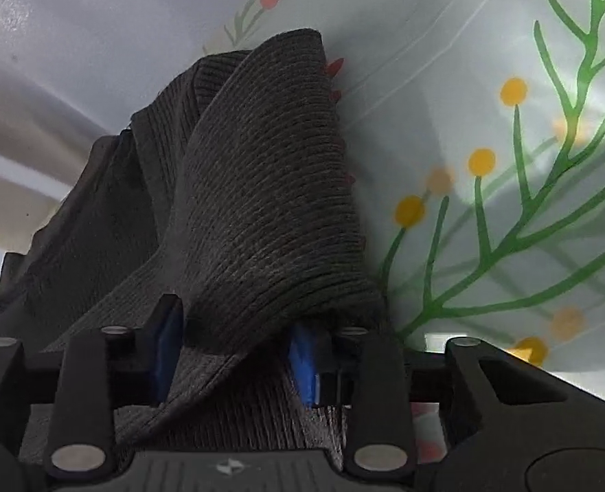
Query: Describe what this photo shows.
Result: A black gripper with blue pads on its jaws is at a bundle of dark grey ribbed fabric. The fabric rests on a pale, shiny surface printed with green stems and yellow-orange and red details.
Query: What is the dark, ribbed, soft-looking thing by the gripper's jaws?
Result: A piece of dark ribbed fabric
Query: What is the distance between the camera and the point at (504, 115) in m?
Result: 0.154 meters
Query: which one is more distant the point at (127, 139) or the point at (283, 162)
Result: the point at (127, 139)
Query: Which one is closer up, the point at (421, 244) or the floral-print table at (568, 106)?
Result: the floral-print table at (568, 106)
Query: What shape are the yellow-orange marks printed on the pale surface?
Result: They are round, like dots.
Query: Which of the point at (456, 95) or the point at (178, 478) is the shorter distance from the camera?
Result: the point at (178, 478)
